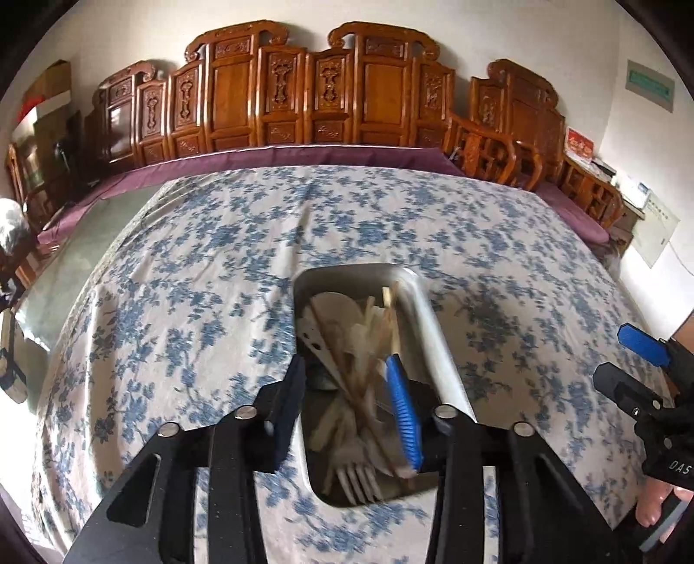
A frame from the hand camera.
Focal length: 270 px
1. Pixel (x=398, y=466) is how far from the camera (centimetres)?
approximately 18.1 cm
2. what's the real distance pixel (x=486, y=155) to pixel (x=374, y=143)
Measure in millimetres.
approximately 528 mm
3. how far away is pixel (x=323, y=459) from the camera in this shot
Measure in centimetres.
approximately 18.2 cm
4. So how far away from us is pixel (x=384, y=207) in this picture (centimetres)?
approximately 45.2 cm
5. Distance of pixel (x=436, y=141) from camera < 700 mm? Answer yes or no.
no
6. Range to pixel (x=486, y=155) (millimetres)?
approximately 780 mm
